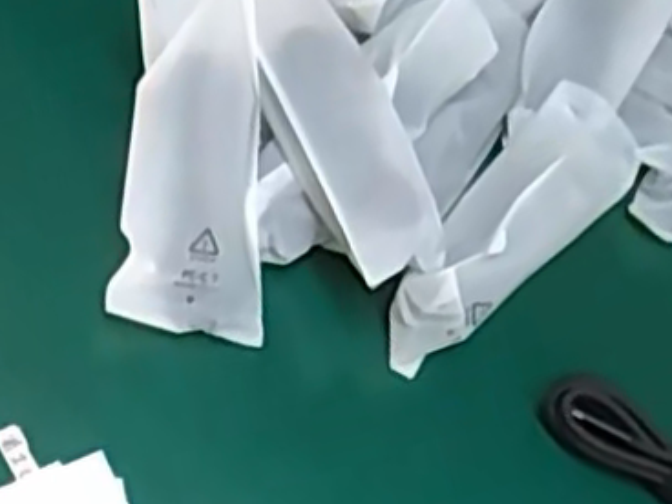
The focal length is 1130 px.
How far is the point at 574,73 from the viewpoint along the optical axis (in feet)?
1.736

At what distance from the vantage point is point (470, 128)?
20.28 inches

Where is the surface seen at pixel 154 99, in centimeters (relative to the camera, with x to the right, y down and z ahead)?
(-7.2, -6.0, 44.5)

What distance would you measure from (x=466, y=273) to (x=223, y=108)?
4.52 inches

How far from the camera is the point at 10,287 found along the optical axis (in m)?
0.428

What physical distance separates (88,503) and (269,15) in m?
0.219

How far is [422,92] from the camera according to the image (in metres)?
0.497

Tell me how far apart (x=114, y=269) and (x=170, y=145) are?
0.184 ft

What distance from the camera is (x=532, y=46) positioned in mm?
532

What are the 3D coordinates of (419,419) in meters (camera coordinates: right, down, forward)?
(0.032, 0.066, 0.453)

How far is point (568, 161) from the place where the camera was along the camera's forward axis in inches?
19.27

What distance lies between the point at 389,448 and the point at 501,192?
12.1 cm

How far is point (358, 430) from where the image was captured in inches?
17.46

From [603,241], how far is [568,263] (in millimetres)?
20

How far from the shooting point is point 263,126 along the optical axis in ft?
1.565

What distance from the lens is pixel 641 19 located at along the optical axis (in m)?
0.535

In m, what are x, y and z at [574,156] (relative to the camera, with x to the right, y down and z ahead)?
(0.098, -0.039, 0.494)
